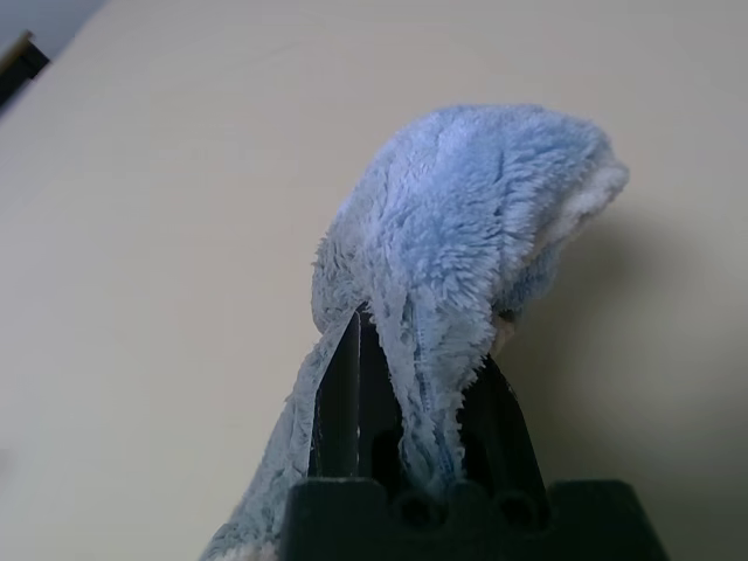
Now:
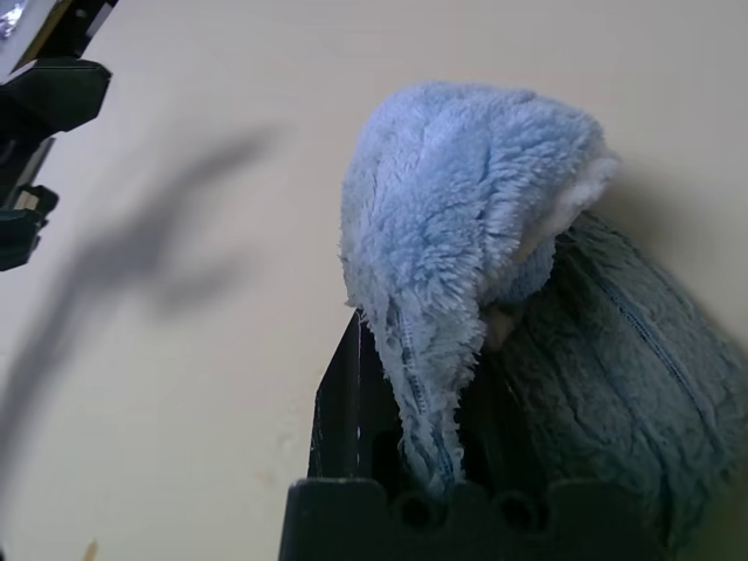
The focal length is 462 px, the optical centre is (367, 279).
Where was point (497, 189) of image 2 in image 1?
moved
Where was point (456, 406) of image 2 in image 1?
on the gripper
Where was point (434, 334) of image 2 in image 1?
moved
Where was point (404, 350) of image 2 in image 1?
moved
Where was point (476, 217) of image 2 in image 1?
moved
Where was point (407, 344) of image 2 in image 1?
moved
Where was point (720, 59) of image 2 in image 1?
hidden
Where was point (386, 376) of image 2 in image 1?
on the gripper
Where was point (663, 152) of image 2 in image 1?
hidden
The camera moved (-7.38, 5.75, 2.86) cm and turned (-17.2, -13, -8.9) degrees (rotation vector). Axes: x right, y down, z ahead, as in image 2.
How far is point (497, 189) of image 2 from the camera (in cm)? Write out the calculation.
Same point in image 1: it moved, so can't triangulate
Depth by eye: about 8.1 cm
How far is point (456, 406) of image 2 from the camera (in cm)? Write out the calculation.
Same point in image 1: it moves with the camera, so can't triangulate
Depth by eye: about 7.8 cm
